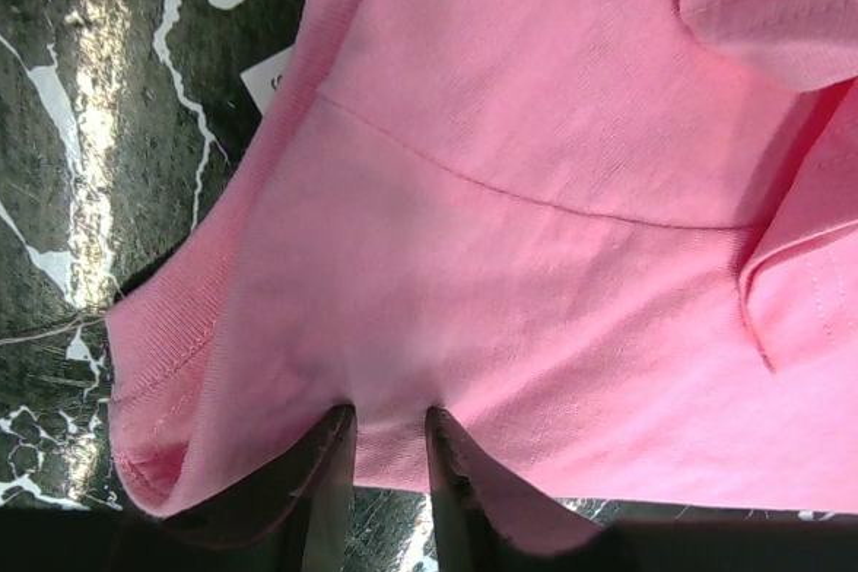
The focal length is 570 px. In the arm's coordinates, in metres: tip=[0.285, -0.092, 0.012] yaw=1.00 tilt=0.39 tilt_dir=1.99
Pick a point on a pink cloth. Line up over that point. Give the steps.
Pink cloth: at (555, 218)
Going straight down, the gripper lands at: (383, 415)
Error right in the image ≈ 0.040 m
Error up in the image ≈ 0.053 m
Image right, in the arm's axes = (cos(yaw), sin(yaw)) = (cos(1.00), sin(1.00)) = (0.540, 0.841)
Image up, in the arm's axes = (-sin(yaw), cos(yaw)) = (-0.841, 0.540)
Move = error right · image right + error up · image up = 0.040 · (0.540, 0.841) + 0.053 · (-0.841, 0.540) = (-0.023, 0.062) m
Target = tip + move = (0.285, -0.092) + (-0.023, 0.062) = (0.262, -0.030) m
Distance to move = √((-0.023)² + 0.062²) = 0.066 m
Already lined up (within 0.02 m)? 0.066 ≥ 0.02, so no
